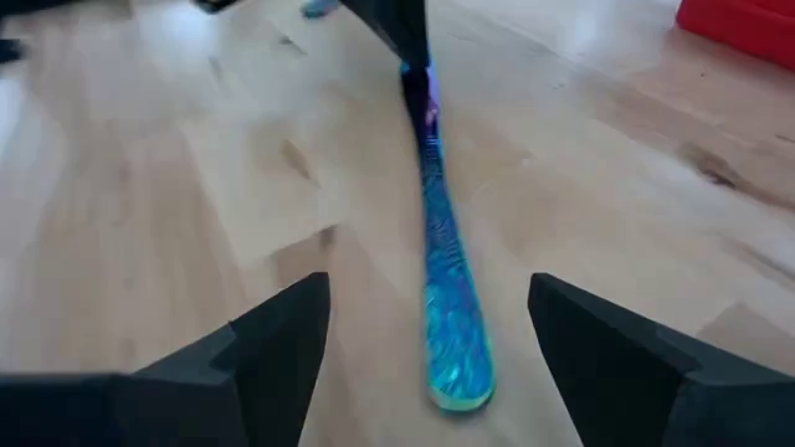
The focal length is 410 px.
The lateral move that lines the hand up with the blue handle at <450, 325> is 0.2 inches to the right.
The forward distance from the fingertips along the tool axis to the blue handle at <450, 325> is 0.3 inches.
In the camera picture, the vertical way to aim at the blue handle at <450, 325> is down.
